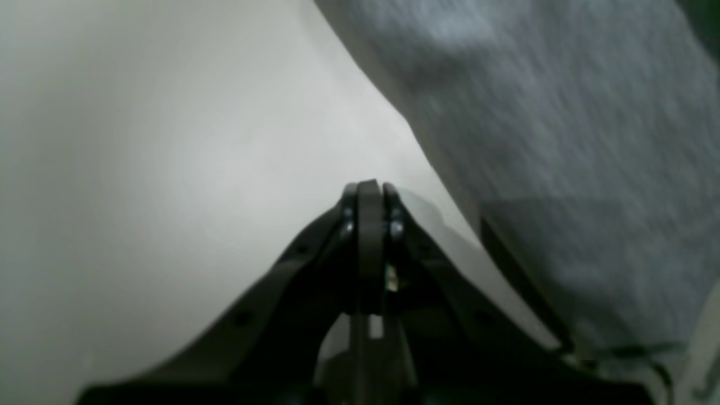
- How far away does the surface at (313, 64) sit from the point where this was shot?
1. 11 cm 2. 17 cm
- 1.
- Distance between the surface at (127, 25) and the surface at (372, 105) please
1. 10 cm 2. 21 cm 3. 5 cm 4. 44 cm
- 1.
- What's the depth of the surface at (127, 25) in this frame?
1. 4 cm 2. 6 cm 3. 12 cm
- 3.
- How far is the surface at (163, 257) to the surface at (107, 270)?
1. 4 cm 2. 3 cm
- 2.
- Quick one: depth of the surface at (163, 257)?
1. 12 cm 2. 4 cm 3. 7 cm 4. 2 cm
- 1.
